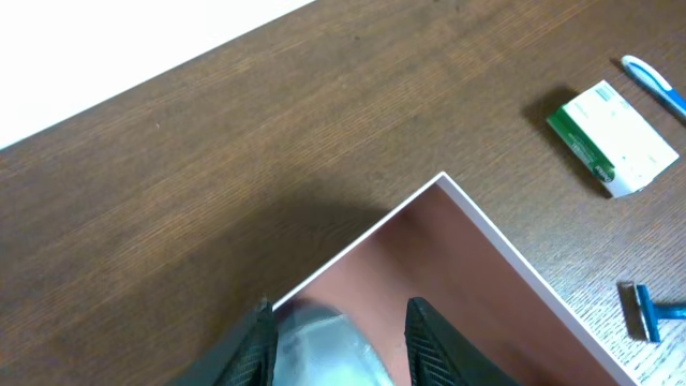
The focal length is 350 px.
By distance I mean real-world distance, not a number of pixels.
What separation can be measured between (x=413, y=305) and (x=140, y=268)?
0.229 meters

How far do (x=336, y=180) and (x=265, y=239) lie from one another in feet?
0.234

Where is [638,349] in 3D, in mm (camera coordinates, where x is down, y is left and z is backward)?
(116, -219, -257)

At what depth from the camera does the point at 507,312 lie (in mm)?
255

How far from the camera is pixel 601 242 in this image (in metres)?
0.280

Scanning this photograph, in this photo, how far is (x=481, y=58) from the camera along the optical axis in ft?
1.072

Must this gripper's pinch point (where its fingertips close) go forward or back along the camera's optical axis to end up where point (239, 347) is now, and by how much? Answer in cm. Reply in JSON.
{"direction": "back", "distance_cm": 2.9}

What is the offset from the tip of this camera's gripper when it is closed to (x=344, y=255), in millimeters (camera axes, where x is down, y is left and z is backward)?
(12, -1, -164)

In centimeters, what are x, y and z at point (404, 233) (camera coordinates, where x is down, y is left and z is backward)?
(3.0, -4.6, -26.8)

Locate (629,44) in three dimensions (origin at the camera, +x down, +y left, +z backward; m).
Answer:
(-0.150, -0.287, -0.347)

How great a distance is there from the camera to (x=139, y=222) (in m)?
0.257

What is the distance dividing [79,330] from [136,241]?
0.218ft

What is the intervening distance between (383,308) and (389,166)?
0.111 meters

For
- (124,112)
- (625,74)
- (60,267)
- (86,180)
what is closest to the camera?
(60,267)

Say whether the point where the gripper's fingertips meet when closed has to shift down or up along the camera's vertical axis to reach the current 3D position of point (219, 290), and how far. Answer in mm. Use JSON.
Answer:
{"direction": "down", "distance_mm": 35}

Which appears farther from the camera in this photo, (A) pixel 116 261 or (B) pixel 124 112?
(B) pixel 124 112

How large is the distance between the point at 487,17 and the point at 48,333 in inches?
17.57

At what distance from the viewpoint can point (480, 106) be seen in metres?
0.311

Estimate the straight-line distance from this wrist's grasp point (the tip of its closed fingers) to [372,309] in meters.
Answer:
0.165

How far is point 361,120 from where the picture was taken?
297 millimetres

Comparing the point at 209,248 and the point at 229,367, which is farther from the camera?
the point at 209,248

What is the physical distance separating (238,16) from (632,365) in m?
0.414

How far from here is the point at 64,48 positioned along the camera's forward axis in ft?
0.768

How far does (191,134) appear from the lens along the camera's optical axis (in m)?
0.281

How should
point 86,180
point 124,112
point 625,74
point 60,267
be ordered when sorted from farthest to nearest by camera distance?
point 625,74 > point 124,112 > point 86,180 > point 60,267

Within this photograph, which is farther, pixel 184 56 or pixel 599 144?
pixel 184 56

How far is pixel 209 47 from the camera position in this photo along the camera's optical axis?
30.6 cm
